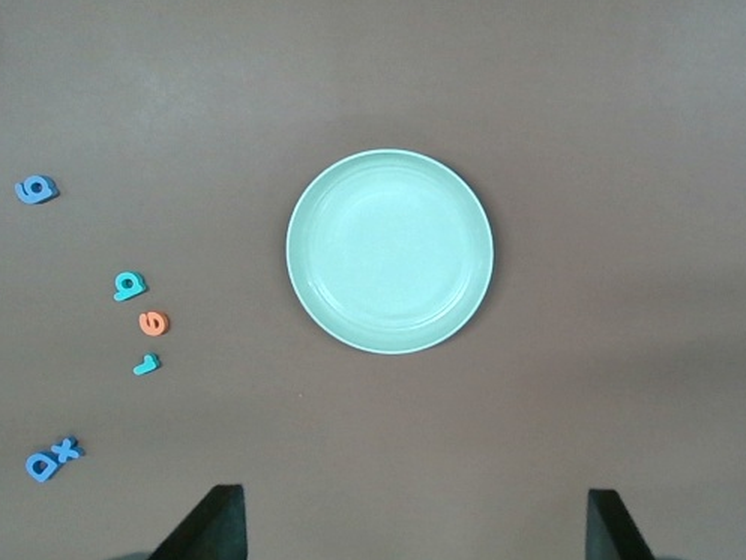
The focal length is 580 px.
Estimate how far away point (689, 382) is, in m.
0.610
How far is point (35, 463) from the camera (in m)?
0.628
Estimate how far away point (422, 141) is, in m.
0.559
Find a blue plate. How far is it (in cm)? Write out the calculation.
Pixel: (388, 236)
Opposite edges: (317, 178), (463, 324)
Apparent size = √((463 - 317)² + (324 - 178)²) = 206 px
Physical size ≈ 19.8 cm
Depth = focal length × physical size / apparent size = 580 × 19.8 / 206 = 55.7 cm
